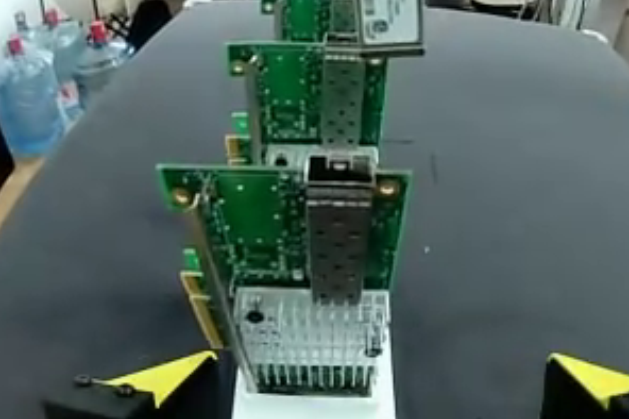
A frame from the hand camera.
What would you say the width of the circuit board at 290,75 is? 0.053 m
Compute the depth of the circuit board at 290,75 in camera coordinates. 0.170 m
